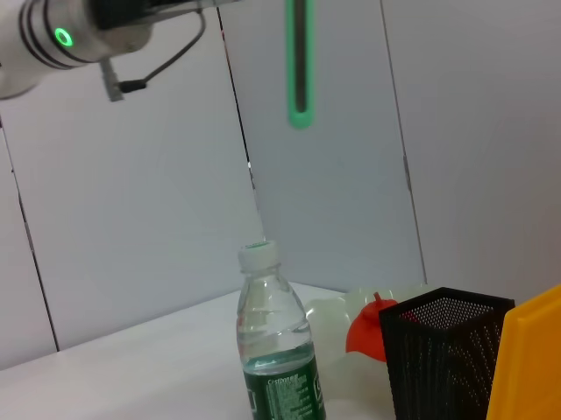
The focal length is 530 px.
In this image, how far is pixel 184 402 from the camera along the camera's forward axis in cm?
58.1

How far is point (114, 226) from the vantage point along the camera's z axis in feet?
2.975

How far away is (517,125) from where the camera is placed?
552mm

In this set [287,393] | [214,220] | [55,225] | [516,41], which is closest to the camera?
[287,393]

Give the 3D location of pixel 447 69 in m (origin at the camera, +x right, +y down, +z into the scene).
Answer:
(0.183, -0.161, 0.607)

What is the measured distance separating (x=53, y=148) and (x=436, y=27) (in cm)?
61.0

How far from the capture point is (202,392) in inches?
23.57

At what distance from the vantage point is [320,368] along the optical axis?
55.3 cm

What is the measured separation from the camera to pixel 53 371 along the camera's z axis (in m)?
0.762

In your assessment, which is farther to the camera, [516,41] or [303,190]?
[303,190]

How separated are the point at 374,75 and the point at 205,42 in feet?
1.334

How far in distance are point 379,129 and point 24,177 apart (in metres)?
0.554

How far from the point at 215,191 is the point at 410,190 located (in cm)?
42.0

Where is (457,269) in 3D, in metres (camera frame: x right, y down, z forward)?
(0.213, 0.073, 0.665)

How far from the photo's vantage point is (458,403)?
0.364m

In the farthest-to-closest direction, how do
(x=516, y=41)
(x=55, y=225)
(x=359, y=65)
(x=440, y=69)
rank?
(x=55, y=225) > (x=359, y=65) > (x=440, y=69) > (x=516, y=41)

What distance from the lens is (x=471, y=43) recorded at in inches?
22.60

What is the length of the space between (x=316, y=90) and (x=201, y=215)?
328 millimetres

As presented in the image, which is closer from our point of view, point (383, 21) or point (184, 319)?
point (383, 21)

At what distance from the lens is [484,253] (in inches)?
24.61

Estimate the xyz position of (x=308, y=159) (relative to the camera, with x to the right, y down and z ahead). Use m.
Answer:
(0.038, -0.084, 0.870)

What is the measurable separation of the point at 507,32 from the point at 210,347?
0.530m

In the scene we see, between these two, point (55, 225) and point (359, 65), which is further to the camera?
point (55, 225)
